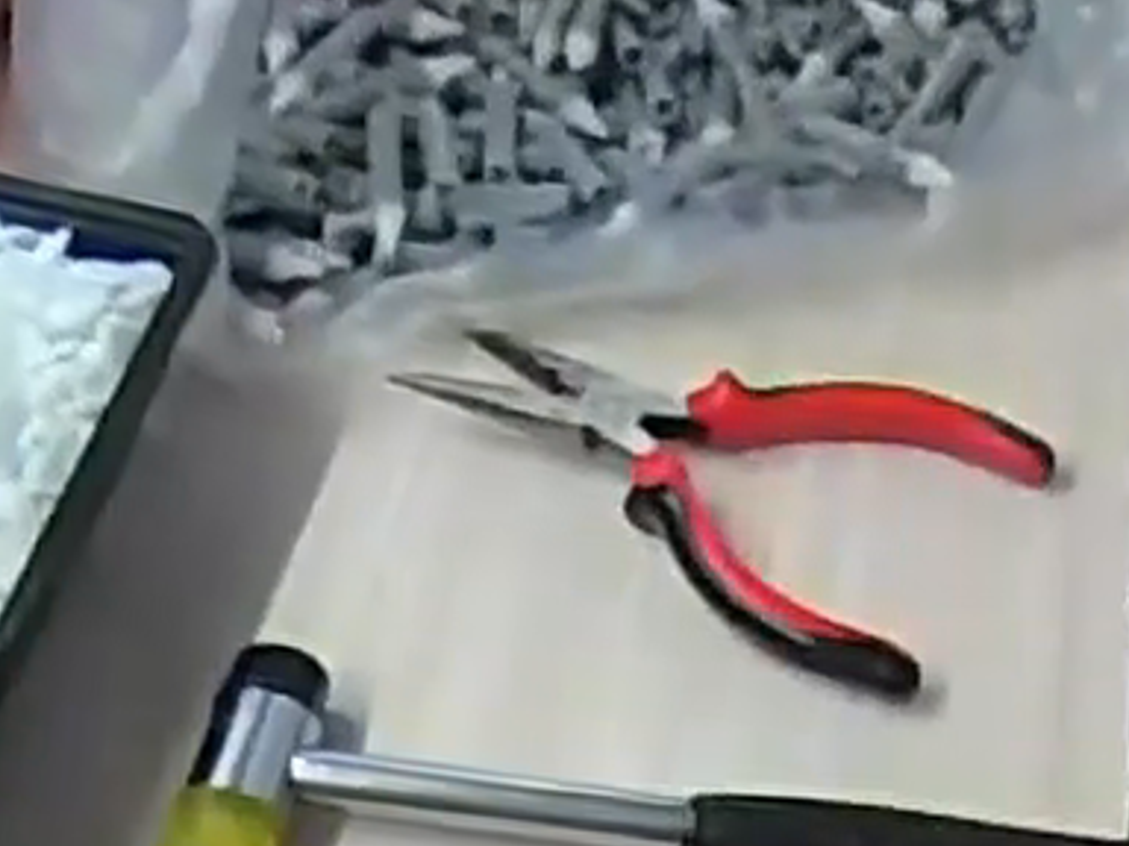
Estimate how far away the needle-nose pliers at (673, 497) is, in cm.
54.5
